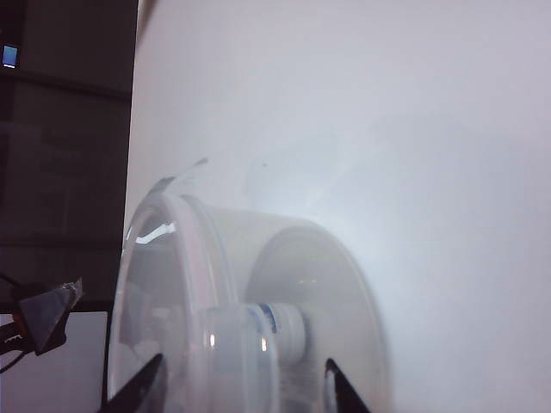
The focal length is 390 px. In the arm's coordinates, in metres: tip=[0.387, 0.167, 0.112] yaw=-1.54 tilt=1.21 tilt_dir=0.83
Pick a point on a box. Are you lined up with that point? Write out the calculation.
Box: pixel (259, 293)
Going straight down, the gripper lands at: (464, 338)
Error right in the picture ≈ -0.149 m
Error up in the picture ≈ 0.006 m
Picture right, in the arm's axes = (cos(yaw), sin(yaw)) = (cos(-1.54), sin(-1.54)) = (0.031, -1.000)
Picture up, in the arm's axes = (-sin(yaw), cos(yaw)) = (1.000, 0.031)
Move = error right × picture right + error up × picture up = -0.149 × (0.031, -1.000) + 0.006 × (1.000, 0.031) = (0.001, 0.149) m
Target = tip + move = (0.387, 0.167) + (0.001, 0.149) = (0.388, 0.316) m
Length of the move = √(0.001² + 0.149²) = 0.149 m
Lined up (within 0.02 m)? 0.149 ≥ 0.02, so no
